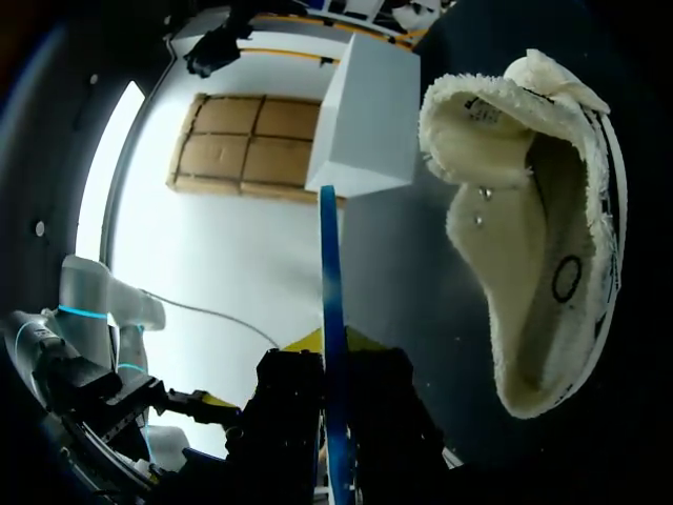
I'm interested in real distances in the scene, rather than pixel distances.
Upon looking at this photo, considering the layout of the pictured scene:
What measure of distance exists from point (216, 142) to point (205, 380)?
5.983 feet

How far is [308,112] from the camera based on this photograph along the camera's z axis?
1388 millimetres

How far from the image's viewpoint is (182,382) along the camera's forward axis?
1288mm

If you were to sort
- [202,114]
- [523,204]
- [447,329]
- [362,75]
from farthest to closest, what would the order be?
[202,114] > [362,75] > [447,329] > [523,204]

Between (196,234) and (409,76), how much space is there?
1554 mm

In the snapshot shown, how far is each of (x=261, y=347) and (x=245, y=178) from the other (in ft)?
3.953

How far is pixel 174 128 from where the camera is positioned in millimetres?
1263

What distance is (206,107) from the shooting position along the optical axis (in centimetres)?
123.0

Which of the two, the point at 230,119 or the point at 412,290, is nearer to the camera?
the point at 412,290

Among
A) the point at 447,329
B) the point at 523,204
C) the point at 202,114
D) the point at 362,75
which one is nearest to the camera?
the point at 523,204

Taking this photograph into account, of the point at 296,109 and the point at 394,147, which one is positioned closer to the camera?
the point at 394,147

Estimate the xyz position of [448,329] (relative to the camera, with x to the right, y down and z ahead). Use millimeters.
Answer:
(127, 91, 219)

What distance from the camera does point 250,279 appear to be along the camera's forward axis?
1.453 metres

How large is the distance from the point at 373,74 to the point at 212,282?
1532 millimetres

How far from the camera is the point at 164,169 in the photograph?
1263mm

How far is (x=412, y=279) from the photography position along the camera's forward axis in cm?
31.0

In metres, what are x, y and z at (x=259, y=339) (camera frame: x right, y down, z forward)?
(-0.567, 0.655, 1.471)

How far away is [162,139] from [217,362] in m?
1.855

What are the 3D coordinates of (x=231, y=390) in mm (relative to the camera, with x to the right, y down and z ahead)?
(-850, 1145, 1395)

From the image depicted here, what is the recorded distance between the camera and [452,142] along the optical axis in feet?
0.290

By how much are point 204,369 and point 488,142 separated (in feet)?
6.452

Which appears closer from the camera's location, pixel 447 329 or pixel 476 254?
pixel 476 254

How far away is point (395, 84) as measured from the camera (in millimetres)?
300
